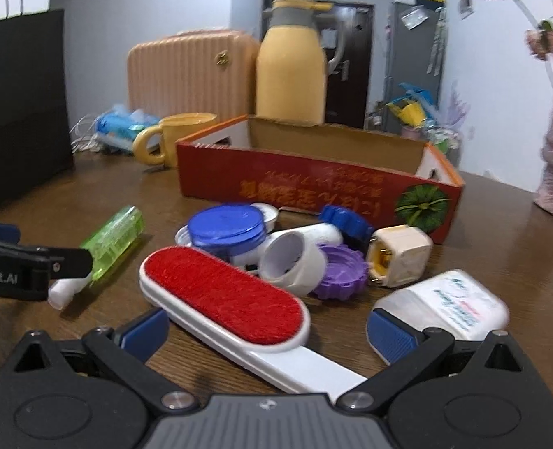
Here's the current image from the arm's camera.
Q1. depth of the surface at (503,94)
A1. About 110 cm.

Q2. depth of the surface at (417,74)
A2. About 247 cm.

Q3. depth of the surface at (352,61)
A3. About 401 cm.

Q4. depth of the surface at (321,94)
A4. About 56 cm.

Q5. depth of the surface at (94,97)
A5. About 310 cm.

